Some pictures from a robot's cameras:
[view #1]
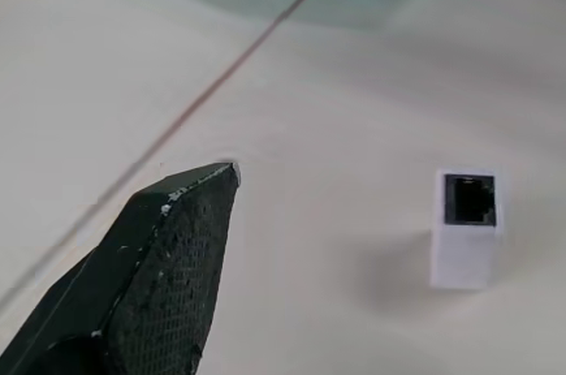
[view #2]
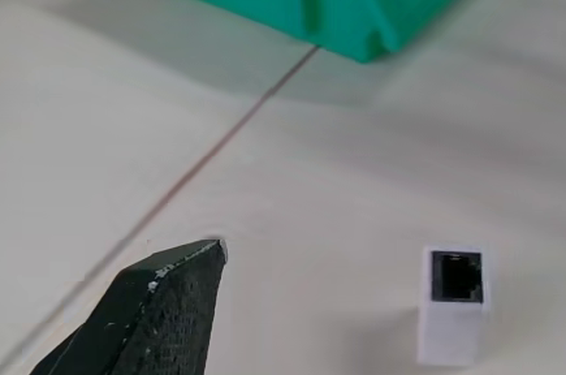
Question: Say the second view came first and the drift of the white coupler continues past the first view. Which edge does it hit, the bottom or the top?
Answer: the top

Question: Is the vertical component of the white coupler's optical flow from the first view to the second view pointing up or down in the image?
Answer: down

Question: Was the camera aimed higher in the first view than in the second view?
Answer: no

